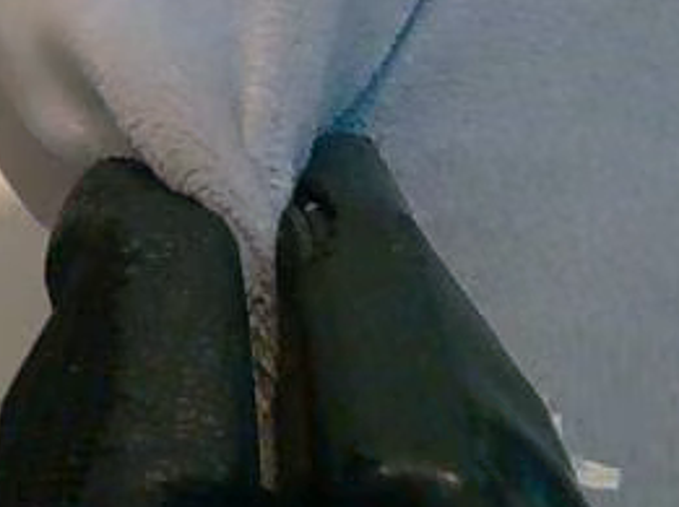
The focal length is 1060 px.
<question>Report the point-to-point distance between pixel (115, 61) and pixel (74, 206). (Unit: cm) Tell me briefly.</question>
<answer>Roughly 1.4 cm in a straight line.</answer>
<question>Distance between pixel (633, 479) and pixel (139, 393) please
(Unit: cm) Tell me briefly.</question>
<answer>5.1 cm or so.</answer>
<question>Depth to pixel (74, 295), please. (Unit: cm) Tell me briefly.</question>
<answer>Somewhere near 7.1 cm.</answer>
